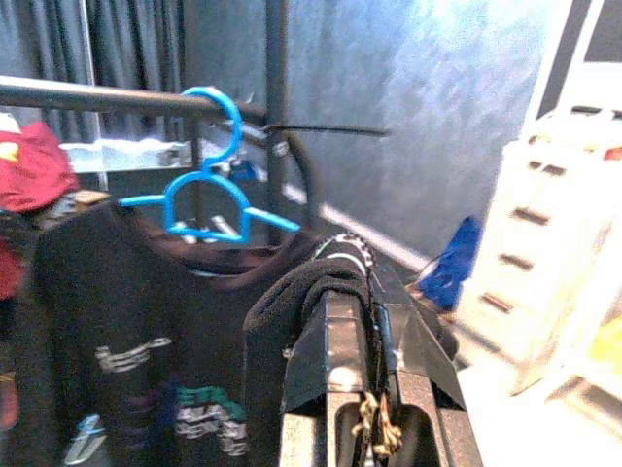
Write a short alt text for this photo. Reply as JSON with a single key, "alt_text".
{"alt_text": "A robot gripper holding the shoulder of a black T-shirt on a blue hanger, beside a clothes rack in a room with a white drawer unit."}
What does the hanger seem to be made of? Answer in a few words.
Blue plastic
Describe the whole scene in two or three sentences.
A gripper reaches into the middle of the view, with dark fabric at its jaws, next to a black shirt on a blue hanger. A dark metal clothes rack stands on the left, with red fabric near the edge and dark curtains behind it. In the background there is a grey-blue wall, a bright blue bag-like item on the floor and a white drawer unit on the right.
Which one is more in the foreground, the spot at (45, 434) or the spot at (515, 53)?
the spot at (45, 434)
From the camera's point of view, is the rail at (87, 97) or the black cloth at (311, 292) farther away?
the rail
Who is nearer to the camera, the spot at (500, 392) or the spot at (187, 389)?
the spot at (187, 389)
